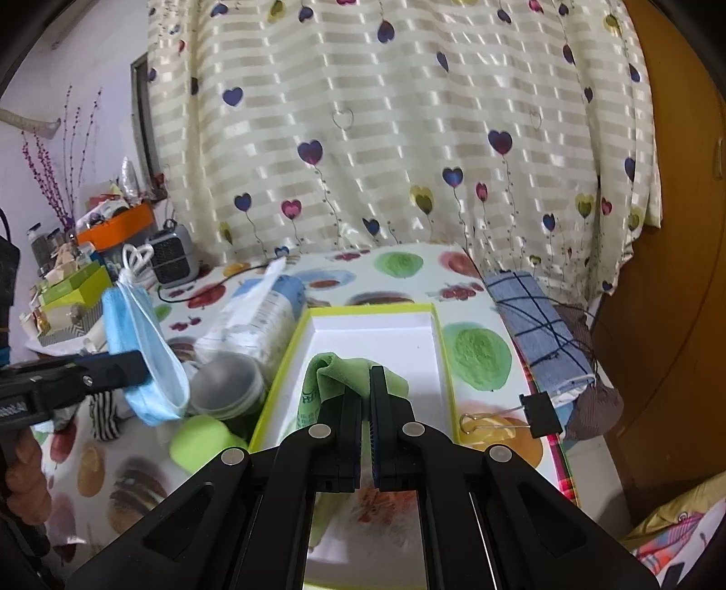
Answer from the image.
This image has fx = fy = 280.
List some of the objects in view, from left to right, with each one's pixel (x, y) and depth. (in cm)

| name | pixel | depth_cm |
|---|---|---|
| gray portable speaker | [175, 262] | 51.6 |
| clear plastic container | [229, 389] | 20.3 |
| white tray | [372, 539] | 13.1 |
| folded blue cloth | [556, 363] | 46.1 |

